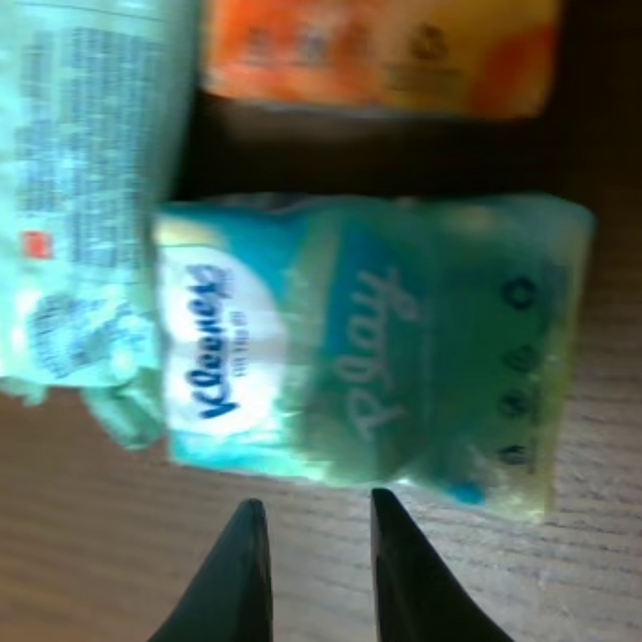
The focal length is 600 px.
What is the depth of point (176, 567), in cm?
16.6
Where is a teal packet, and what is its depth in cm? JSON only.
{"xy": [368, 314], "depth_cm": 9.7}
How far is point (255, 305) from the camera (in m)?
0.105
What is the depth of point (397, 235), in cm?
9.5
